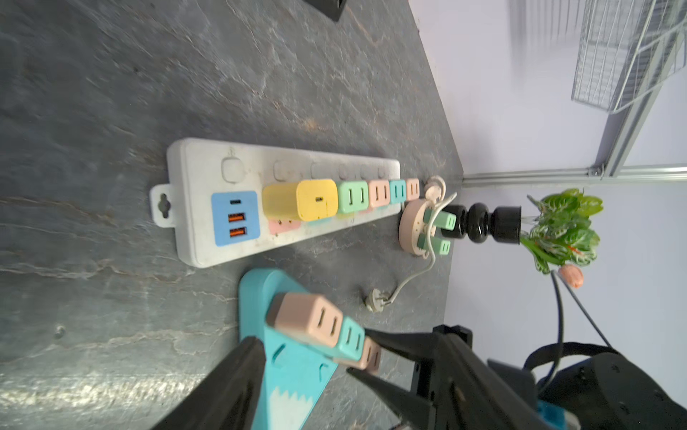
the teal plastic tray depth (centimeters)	19.4
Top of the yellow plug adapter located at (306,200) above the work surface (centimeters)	7.2
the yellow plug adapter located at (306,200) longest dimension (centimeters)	5.8
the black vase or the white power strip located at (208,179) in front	white power strip
